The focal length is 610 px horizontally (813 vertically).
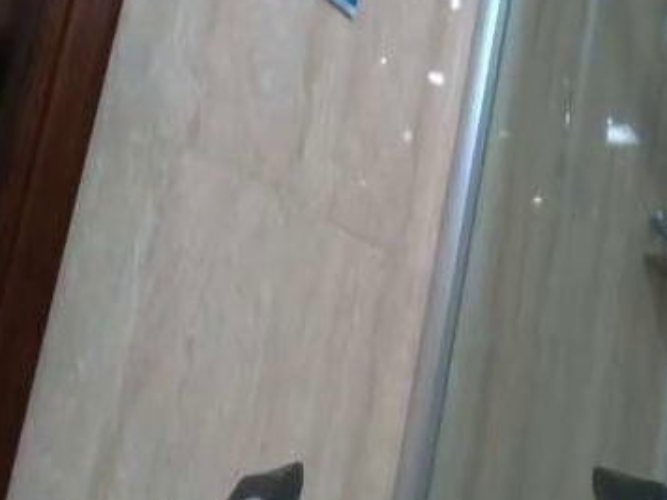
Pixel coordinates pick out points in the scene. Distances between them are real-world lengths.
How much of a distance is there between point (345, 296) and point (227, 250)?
0.175 m

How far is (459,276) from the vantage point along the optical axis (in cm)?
90.0

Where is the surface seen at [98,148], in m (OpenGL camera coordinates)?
(-0.236, 0.076, -0.661)

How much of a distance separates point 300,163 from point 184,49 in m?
0.170

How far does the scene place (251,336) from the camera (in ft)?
2.482

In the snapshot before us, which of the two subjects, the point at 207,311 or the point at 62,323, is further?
the point at 207,311

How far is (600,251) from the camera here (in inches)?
29.15

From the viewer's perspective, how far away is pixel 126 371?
67.6 cm

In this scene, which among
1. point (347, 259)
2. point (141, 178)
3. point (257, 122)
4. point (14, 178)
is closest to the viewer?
point (14, 178)

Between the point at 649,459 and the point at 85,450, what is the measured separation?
1.971ft

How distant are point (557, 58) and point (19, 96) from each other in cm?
69.4

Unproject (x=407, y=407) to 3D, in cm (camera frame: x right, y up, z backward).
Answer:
(11.2, -17.7, -89.6)

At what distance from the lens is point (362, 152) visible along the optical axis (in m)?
0.848

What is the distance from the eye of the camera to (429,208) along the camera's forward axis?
0.919 metres

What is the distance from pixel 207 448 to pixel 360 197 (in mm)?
316

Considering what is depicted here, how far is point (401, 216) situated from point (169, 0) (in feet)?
1.225

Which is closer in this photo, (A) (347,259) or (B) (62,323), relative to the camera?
(B) (62,323)

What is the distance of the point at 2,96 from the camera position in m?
0.638

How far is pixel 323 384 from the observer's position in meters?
0.814

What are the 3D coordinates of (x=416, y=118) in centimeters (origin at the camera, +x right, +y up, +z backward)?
(12.6, 14.6, -90.3)

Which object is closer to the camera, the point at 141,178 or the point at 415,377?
the point at 141,178

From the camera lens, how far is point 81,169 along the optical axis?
0.633 m

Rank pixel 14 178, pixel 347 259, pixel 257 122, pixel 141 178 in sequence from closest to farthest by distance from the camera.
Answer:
pixel 14 178 < pixel 141 178 < pixel 257 122 < pixel 347 259
